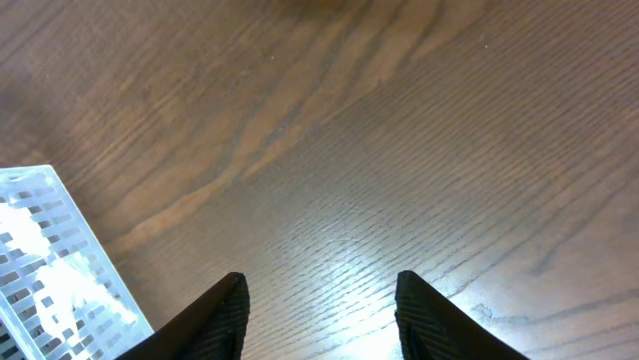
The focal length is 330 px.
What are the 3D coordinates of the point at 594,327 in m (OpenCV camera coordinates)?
(0.206, 0.110, 0.238)

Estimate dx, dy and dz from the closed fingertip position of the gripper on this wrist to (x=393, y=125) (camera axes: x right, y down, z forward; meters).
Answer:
(0.056, -0.073, 0.138)

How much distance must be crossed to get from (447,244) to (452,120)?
9.2cm

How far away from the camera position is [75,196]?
0.941ft

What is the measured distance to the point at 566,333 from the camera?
0.795 feet

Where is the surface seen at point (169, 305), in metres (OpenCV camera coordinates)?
(-0.134, 0.116, 0.294)

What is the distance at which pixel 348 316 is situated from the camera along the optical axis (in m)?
0.268

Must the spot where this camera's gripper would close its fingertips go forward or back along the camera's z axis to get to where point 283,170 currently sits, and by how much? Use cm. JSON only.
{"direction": "forward", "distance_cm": 15.7}

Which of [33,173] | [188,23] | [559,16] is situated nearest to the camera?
[559,16]

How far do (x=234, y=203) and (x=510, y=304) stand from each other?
22.9 cm

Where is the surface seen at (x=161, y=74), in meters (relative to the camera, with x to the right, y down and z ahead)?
(-0.122, -0.082, 0.253)

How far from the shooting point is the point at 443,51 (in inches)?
8.61

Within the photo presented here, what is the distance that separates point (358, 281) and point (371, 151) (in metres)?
0.105

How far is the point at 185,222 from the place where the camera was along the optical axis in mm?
275

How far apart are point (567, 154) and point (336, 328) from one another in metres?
0.216

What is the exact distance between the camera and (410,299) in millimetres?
81

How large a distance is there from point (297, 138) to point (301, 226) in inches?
2.75

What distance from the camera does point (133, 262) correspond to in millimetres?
291

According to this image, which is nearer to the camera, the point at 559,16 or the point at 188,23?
the point at 559,16

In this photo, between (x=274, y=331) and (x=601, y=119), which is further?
(x=274, y=331)

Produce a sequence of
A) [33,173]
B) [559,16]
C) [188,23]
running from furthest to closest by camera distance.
[33,173] → [188,23] → [559,16]

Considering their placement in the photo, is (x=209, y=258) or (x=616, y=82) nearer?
(x=616, y=82)

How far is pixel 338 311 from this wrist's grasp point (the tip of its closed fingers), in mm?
190

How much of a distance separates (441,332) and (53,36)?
342 mm

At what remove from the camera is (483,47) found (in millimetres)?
214

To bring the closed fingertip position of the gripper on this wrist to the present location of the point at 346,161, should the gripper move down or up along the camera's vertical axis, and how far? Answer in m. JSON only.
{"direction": "up", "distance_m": 0.048}

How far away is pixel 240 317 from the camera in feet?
0.307
